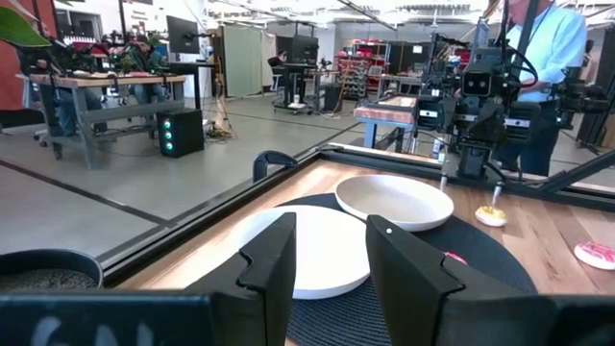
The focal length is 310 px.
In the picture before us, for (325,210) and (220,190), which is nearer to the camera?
(325,210)

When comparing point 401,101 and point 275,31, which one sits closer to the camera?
point 401,101

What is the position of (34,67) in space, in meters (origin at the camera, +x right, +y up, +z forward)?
(-2.524, 0.994, 2.821)

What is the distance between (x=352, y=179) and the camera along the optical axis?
0.60m

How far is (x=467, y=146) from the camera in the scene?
2.205 ft

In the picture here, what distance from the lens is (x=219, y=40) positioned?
15.014ft

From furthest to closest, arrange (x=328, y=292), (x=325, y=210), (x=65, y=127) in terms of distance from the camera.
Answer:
1. (x=65, y=127)
2. (x=325, y=210)
3. (x=328, y=292)

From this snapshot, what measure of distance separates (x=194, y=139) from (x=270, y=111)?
6.338 ft

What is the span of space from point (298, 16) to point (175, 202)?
3903 mm

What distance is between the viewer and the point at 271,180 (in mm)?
638

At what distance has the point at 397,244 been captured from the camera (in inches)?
3.14

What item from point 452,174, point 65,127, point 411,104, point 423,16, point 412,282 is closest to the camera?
point 412,282

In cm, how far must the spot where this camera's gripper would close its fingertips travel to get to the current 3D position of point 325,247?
32.4

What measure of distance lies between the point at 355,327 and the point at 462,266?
27.0cm

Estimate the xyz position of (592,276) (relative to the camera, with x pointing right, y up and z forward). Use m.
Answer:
(0.366, -0.130, 0.399)

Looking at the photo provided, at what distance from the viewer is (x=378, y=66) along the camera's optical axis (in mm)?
4859

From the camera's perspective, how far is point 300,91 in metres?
5.20

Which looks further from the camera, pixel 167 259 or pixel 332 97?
pixel 332 97

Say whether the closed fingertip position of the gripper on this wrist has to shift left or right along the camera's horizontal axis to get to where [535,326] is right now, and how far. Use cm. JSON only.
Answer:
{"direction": "right", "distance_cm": 1.7}

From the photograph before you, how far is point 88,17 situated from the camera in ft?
11.73

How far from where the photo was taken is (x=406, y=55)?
15.836ft

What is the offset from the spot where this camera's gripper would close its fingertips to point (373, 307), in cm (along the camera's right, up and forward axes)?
(5.8, -12.1, 22.2)

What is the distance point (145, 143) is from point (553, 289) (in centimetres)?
433.6

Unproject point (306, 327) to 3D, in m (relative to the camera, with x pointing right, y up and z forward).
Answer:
(-0.004, -0.148, 0.303)

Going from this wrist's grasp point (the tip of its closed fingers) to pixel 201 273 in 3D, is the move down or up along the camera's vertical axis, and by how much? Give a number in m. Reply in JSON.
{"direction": "down", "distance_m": 0.098}

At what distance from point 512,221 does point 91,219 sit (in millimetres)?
2452

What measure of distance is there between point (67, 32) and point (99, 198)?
2304 mm
